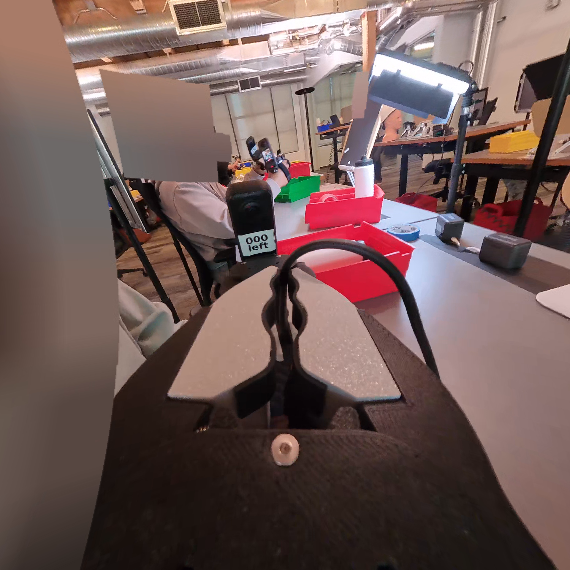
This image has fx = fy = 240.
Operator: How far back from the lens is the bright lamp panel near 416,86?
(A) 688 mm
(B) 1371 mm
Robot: (A)
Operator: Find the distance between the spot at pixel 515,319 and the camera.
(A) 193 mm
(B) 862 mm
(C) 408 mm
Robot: (C)
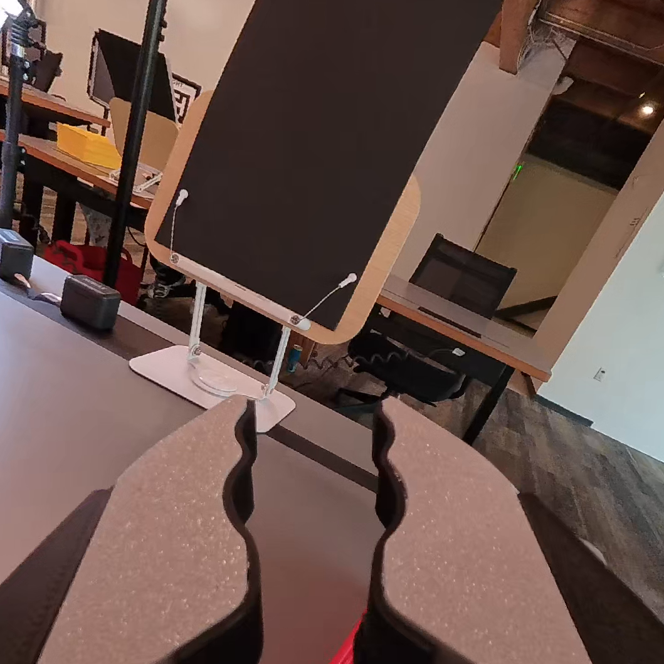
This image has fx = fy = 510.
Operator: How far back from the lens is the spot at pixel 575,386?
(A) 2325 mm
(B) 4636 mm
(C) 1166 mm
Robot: (B)
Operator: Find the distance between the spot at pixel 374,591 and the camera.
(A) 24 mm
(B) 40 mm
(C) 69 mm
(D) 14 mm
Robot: (C)
